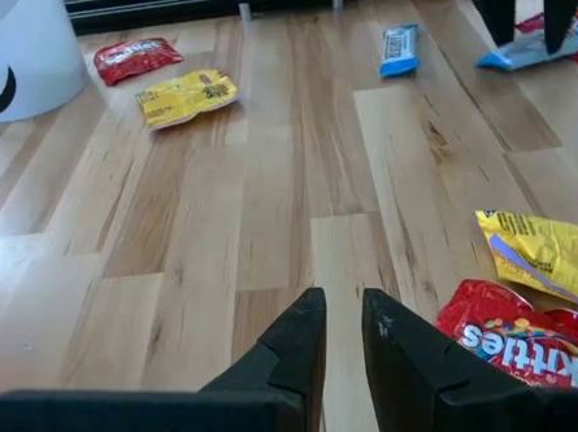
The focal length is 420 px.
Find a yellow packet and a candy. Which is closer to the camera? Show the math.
Yellow packet: pixel (203, 91), depth ≈ 36.6 cm
Candy: pixel (557, 348), depth ≈ 17.6 cm
Comparison: 17.6 < 36.6
Answer: candy
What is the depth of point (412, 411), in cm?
7.0
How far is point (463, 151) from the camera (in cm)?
29.1
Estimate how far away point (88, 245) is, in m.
0.267
